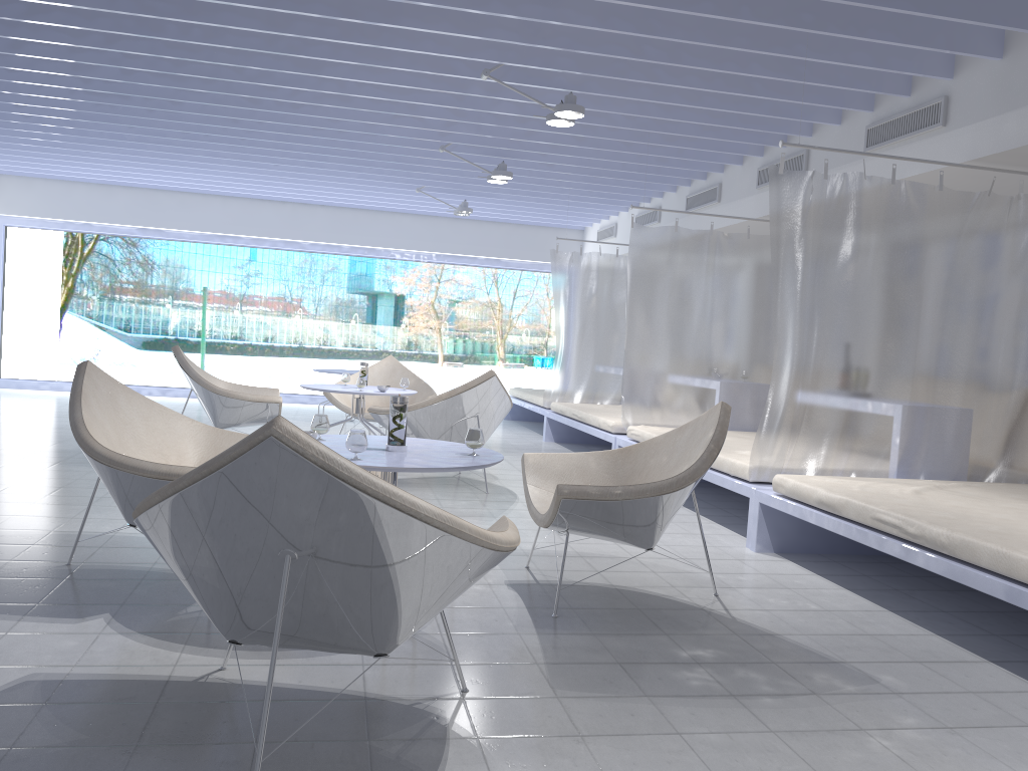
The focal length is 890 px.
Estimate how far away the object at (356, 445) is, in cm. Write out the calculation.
Opposite edges: (356, 428), (356, 459)
Physical size ≈ 9.7 cm
Apparent size = 459 - 428 = 31 px
Distance from the camera = focal length * physical size / apparent size = 890 * 9.7 / 31 = 278.5 cm
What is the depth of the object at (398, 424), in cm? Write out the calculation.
Opposite edges: (398, 394), (396, 447)
Physical size ≈ 17.9 cm
Apparent size = sqrt((398 - 396)^2 + (447 - 394)^2) = 53 px
Distance from the camera = focal length * physical size / apparent size = 890 * 17.9 / 53 = 300.6 cm
